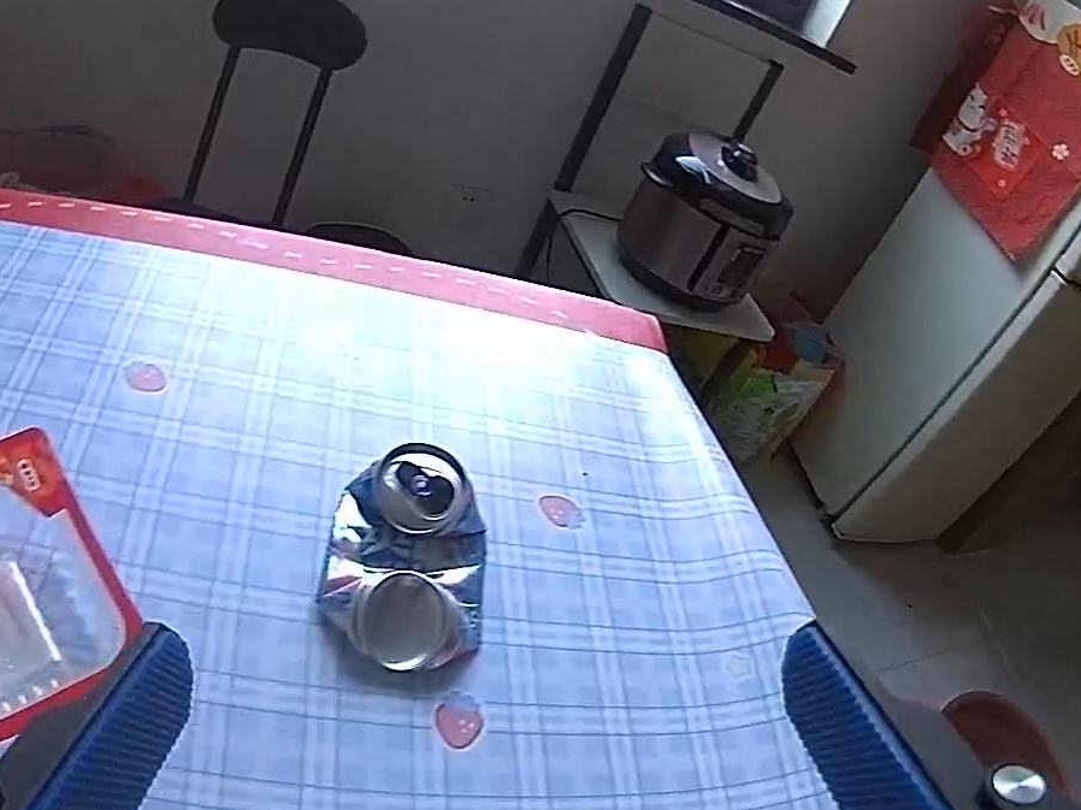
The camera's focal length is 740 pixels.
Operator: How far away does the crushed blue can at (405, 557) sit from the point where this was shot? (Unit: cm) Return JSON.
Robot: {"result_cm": 38.8}
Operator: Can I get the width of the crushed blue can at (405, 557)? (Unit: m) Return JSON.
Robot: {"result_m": 0.088}
